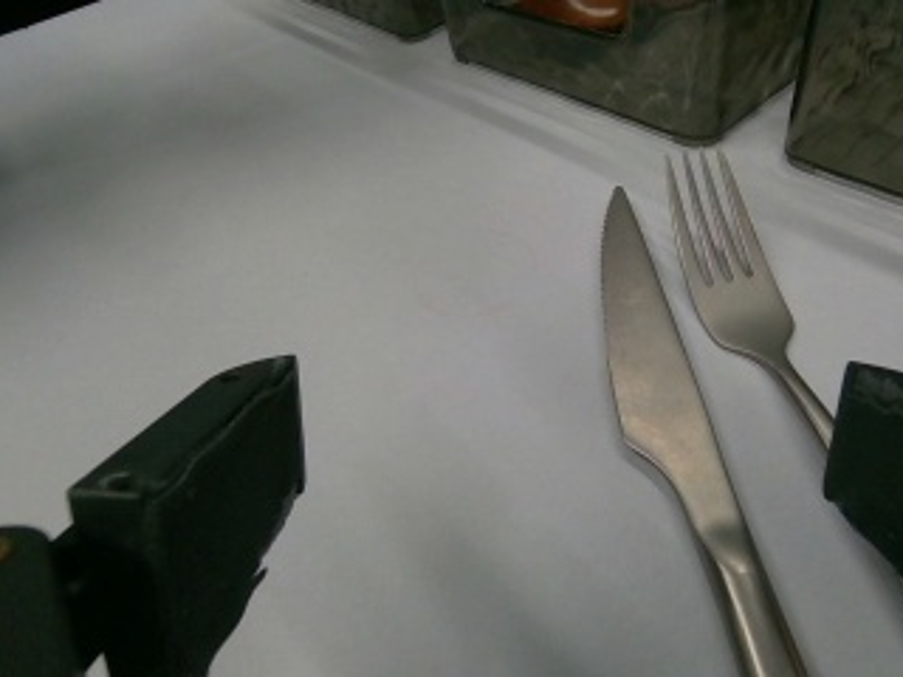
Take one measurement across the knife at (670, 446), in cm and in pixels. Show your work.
Physical size ≈ 1.8 cm
Edges: (644, 457), (712, 431)
Apparent size = √((712 - 644)² + (457 - 431)²) = 73 px
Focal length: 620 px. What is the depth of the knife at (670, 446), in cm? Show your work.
Depth = focal length × physical size / apparent size = 620 × 1.8 / 73 = 15.3 cm
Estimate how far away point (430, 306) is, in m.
0.18
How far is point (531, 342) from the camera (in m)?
0.17
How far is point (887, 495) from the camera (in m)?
0.08
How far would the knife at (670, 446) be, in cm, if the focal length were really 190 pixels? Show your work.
Depth = focal length × physical size / apparent size = 190 × 1.8 / 73 = 4.7 cm
